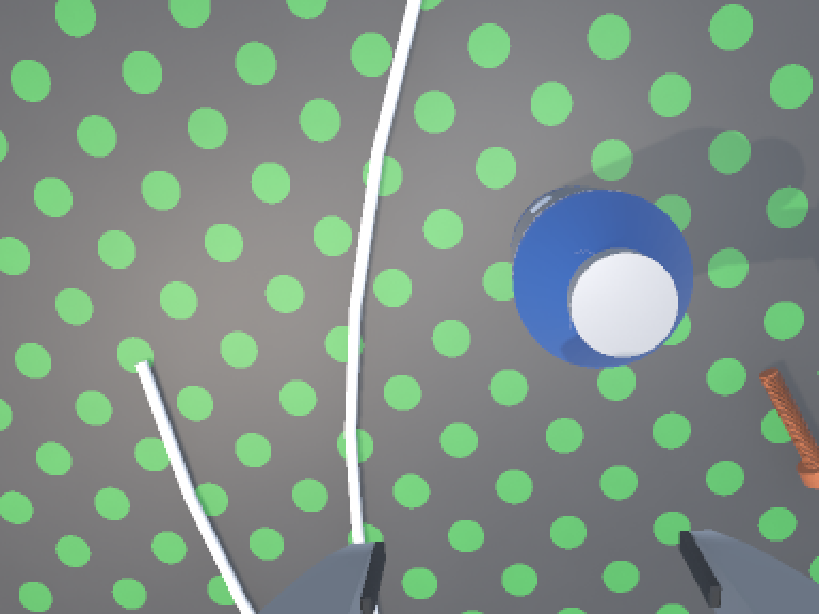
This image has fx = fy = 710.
Before approaching the bottle, the arm must first move 2.5 centimeters to the right and 5.0 centimeters up.
The side of the gripper that the bolt is on is the right.
Relative to the gripper, the surface at (651, 297) is on the right.
